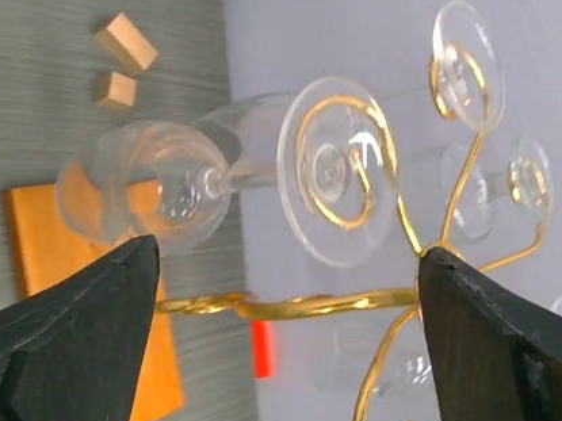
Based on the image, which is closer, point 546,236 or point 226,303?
point 226,303

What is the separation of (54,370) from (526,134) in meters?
0.468

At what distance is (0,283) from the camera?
0.445 metres

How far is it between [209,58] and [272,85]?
2.97 inches

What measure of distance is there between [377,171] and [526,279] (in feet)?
1.026

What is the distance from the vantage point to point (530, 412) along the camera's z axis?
0.078 meters

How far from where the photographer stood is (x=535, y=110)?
1.560ft

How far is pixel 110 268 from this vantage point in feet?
0.386

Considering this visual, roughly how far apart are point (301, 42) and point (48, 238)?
33.1 cm

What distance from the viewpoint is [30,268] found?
442mm

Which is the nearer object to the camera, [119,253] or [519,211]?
[119,253]

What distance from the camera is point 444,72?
11.39 inches

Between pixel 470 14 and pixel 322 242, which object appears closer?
pixel 322 242

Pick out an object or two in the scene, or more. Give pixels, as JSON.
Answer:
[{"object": "wine glass rack", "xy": [313, 299]}]

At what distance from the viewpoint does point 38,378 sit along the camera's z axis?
0.083 m

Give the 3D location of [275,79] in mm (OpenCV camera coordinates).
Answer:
(-6, -147, 647)

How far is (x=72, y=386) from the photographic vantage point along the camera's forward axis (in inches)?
3.76

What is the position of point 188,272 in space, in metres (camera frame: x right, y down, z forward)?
(-0.090, 0.060, 0.580)
